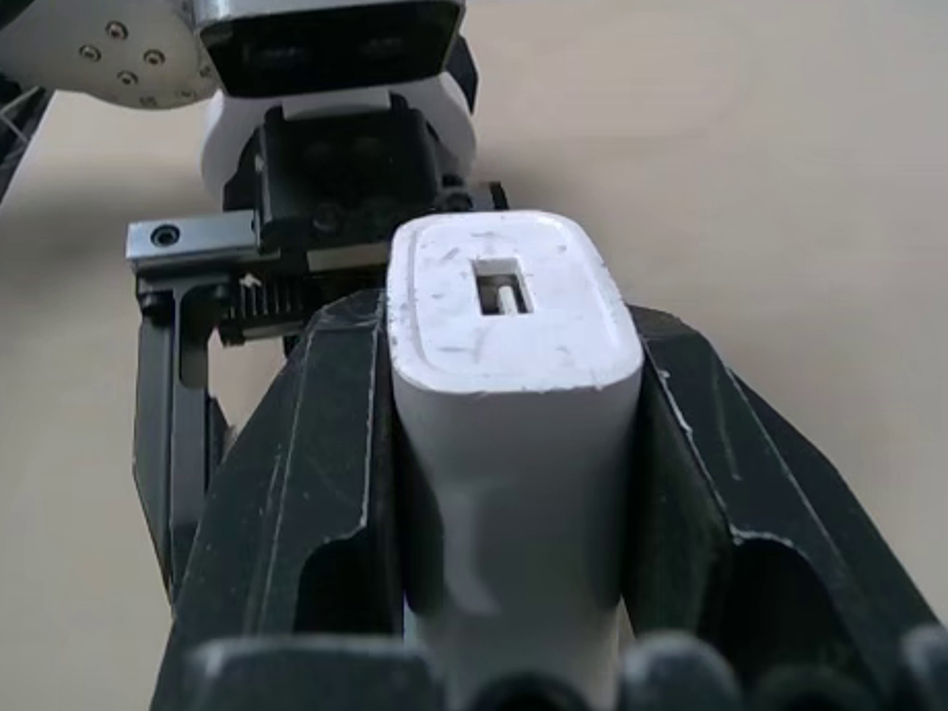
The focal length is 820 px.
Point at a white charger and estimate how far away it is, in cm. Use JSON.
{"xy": [508, 369], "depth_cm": 6.7}
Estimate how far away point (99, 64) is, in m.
0.245
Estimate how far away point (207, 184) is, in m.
0.208
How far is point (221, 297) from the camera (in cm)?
16.2
